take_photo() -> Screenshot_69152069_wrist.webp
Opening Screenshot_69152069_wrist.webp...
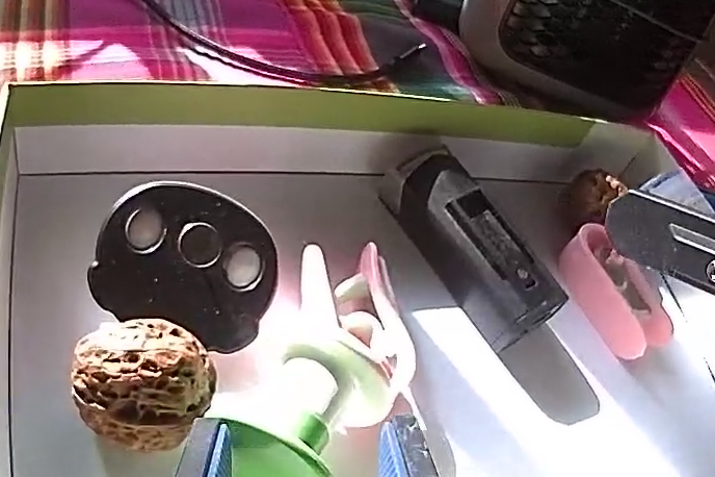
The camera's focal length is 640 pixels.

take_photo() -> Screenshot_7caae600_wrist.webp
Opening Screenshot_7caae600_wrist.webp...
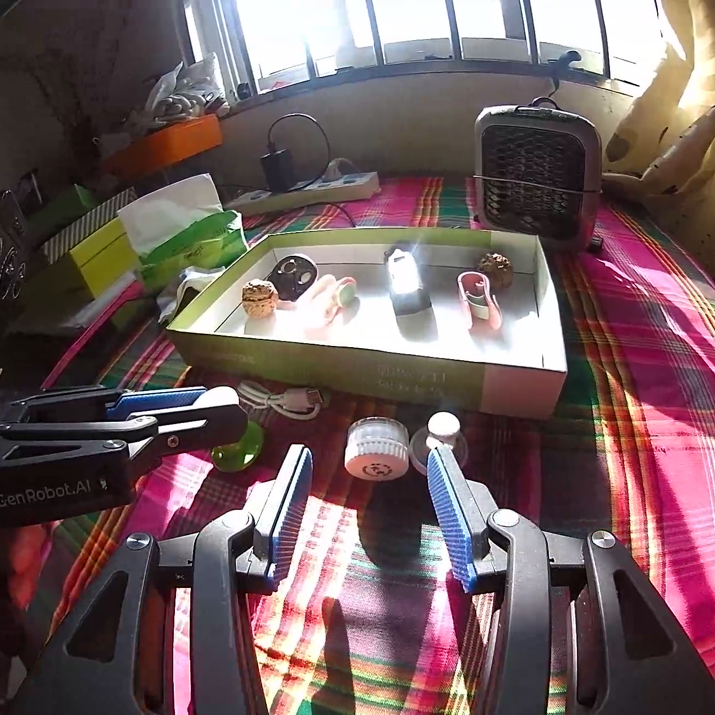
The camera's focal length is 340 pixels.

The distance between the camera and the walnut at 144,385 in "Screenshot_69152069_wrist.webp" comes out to 4.9 inches.
